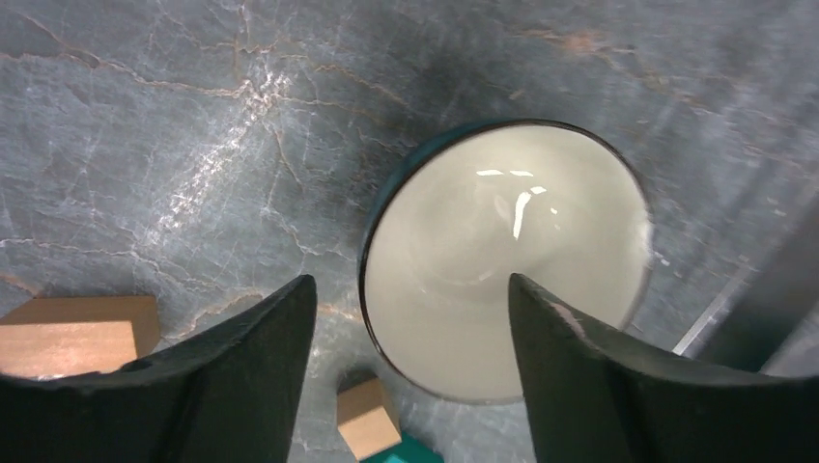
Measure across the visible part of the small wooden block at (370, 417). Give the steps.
True size ≈ 2.8 cm
Edge pixels: (340, 433), (392, 407)
Size in pixels = √((392 − 340)² + (433 − 407)²) = 58 px
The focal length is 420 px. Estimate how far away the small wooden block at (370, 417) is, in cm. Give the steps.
Depth = focal length × true size ÷ size in pixels = 420 × 2.8 ÷ 58 = 20.3 cm
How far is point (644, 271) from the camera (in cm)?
16.1
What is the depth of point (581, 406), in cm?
8.4
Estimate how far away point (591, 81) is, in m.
0.201
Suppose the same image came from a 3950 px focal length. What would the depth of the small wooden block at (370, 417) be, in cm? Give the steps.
Depth = focal length × true size ÷ size in pixels = 3950 × 2.8 ÷ 58 = 190.7 cm
